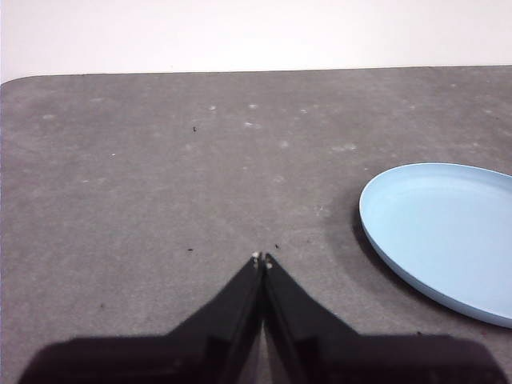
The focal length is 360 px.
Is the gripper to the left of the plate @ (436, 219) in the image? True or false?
true
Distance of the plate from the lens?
about 34.2 centimeters
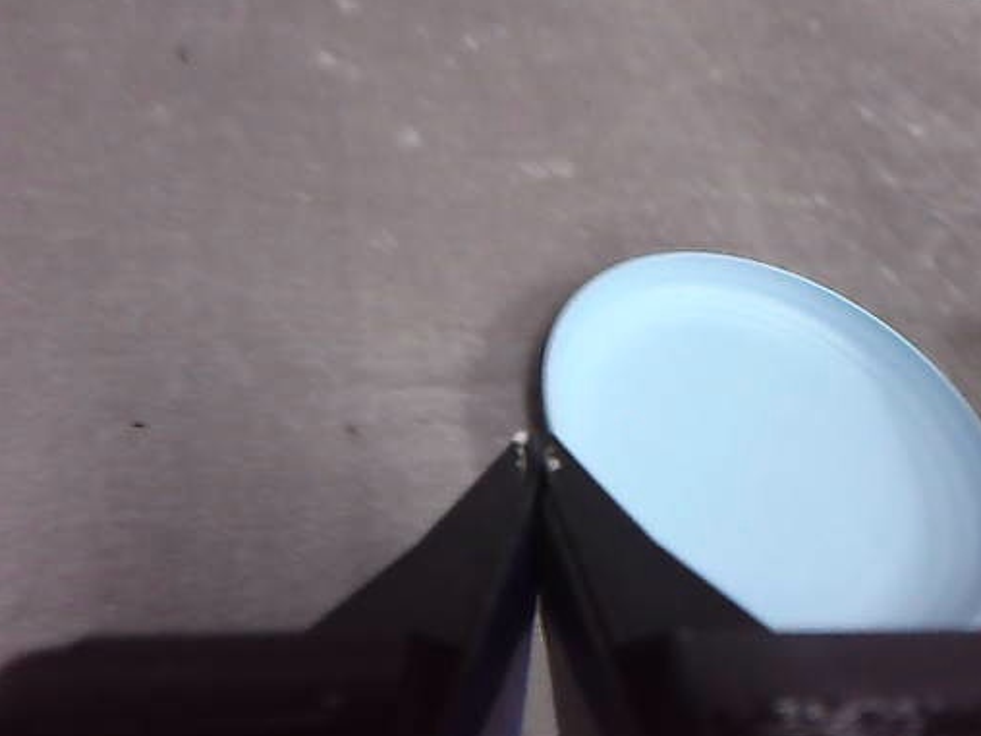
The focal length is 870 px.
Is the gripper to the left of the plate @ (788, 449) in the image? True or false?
true
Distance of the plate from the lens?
about 38.0 centimeters
